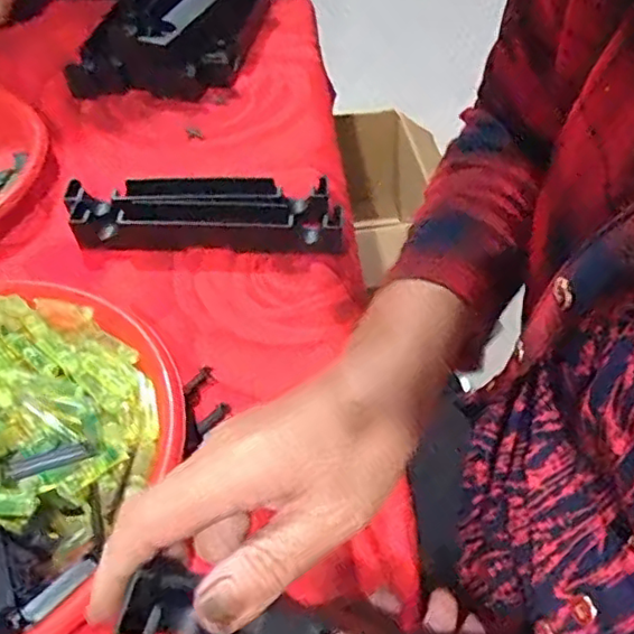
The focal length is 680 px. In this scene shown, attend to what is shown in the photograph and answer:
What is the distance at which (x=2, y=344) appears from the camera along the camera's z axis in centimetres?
41.7

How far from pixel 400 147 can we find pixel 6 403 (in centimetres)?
100.2

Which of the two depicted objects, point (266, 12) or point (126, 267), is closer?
point (126, 267)

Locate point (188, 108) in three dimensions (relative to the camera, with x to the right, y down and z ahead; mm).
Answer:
(-118, -193, 635)

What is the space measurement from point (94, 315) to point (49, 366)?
45 mm

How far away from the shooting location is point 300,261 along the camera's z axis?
49.9 cm

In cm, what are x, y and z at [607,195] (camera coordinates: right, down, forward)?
(9.5, -4.0, 21.8)

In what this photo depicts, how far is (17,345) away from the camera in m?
0.419

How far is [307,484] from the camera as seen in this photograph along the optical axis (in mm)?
252

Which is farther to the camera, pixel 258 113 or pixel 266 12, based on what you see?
pixel 266 12

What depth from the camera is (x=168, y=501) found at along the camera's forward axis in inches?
10.00

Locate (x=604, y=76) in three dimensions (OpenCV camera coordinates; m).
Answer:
(0.091, -0.076, 0.211)

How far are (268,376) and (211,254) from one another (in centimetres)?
12.0

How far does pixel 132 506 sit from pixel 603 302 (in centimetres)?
18.4

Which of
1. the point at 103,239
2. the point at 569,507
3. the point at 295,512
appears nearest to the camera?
the point at 295,512

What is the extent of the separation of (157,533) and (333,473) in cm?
6.8

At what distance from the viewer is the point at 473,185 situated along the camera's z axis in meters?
0.349

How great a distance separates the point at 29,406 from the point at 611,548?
0.311 meters

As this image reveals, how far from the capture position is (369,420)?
26.2 cm

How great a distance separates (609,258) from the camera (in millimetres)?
218

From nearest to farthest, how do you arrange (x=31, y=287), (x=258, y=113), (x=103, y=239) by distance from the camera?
1. (x=31, y=287)
2. (x=103, y=239)
3. (x=258, y=113)

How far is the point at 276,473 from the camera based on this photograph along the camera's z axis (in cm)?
25.1

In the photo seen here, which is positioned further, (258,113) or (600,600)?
(258,113)
